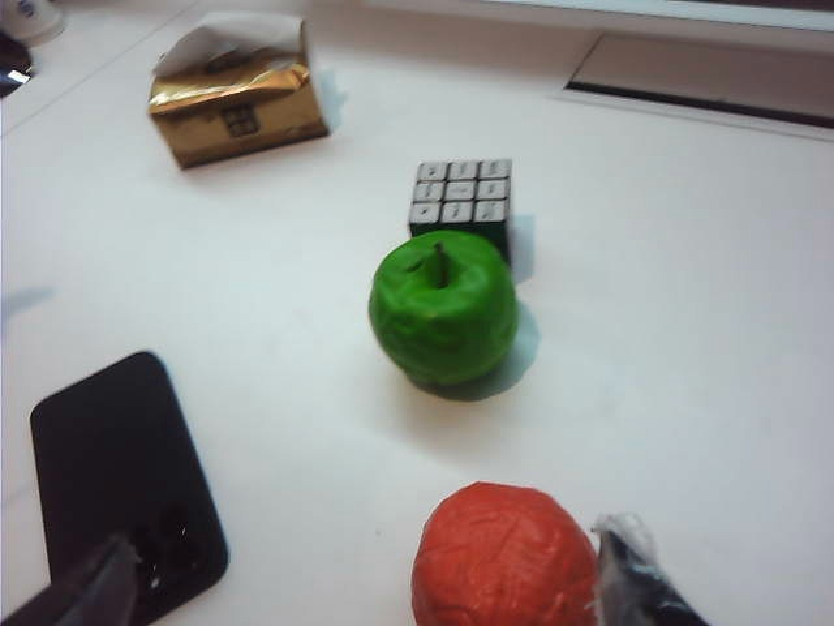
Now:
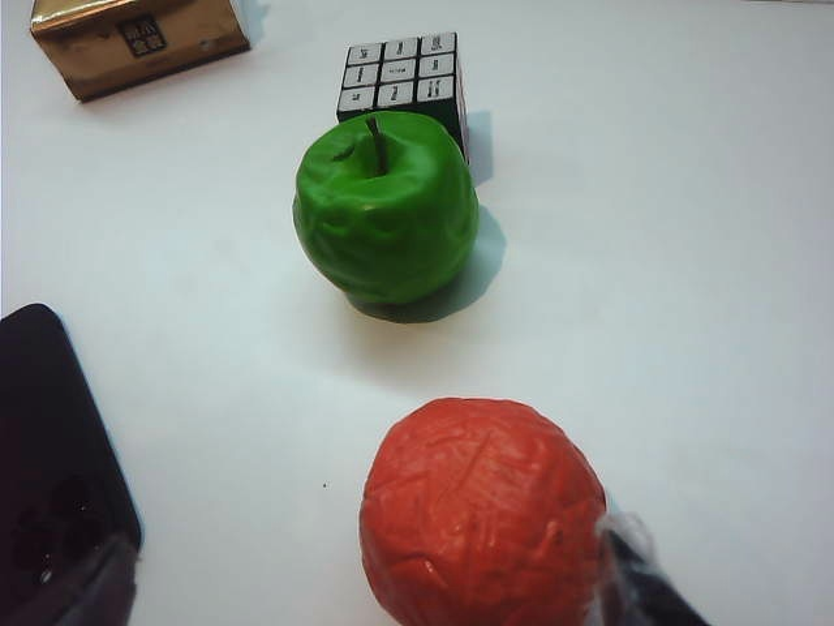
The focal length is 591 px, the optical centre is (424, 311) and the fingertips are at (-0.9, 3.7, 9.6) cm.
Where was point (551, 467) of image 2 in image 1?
[563, 551]
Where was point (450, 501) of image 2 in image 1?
[484, 569]
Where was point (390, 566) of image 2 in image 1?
[435, 611]
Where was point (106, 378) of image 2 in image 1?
[201, 421]
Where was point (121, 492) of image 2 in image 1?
[214, 522]
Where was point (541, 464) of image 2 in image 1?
[556, 549]
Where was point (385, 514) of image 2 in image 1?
[434, 572]
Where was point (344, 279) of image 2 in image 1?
[406, 364]
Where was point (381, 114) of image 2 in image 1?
[445, 234]
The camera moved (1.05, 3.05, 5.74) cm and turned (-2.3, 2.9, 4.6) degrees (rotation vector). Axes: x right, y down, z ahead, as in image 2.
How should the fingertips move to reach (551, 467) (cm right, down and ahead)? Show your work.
Same point in image 1: (563, 551)
Lens distortion: small
With the camera's turn undone = (563, 551) rotated by (2.3, -2.9, -4.6) degrees = (547, 511)
Shift in y = 511 − 467 = 44 px
Pixels from centre = 511 − 311 = 200 px
Depth = (focal length × move down − pixels from centre × move ahead) ÷ shift = (591 × 3.05 − 200 × 5.74) ÷ 44 = (1802.55 − 1148) ÷ 44 = 654.55 ÷ 44 = 14.9 cm
Right of the camera = (x − centre x) × depth ÷ focal length = (551 − 424) × 14.9 ÷ 591 = 3.2 cm
Down from the camera = (y − centre y) × depth ÷ focal length = (467 − 311) × 14.9 ÷ 591 = 3.9 cm
From the fingertips = (right, down, depth) − fingertips = (3.2, 3.9, 14.9) − (-0.9, 3.7, 9.6) = (4.1, 0.2, 5.3) cm
Between the fingers? no
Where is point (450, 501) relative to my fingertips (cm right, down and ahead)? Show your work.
Same point in image 1: (484, 569)
Lens distortion: small
With the camera's turn undone = (484, 569) rotated by (2.3, -2.9, -4.6) degrees = (472, 536)
Shift in y = 536 − 501 = 35 px
Pixels from centre = 536 − 311 = 225 px
Depth = (focal length × move down − pixels from centre × move ahead) ÷ shift = (591 × 3.05 − 225 × 5.74) ÷ 35 = (1802.55 − 1291.5) ÷ 35 = 511.05 ÷ 35 = 14.6 cm
Right of the camera = (x − centre x) × depth ÷ focal length = (450 − 424) × 14.6 ÷ 591 = 0.6 cm
Down from the camera = (y − centre y) × depth ÷ focal length = (501 − 311) × 14.6 ÷ 591 = 4.7 cm
From the fingertips = (right, down, depth) − fingertips = (0.6, 4.7, 14.6) − (-0.9, 3.7, 9.6) = (1.5, 1.0, 5.0) cm
Between the fingers? no
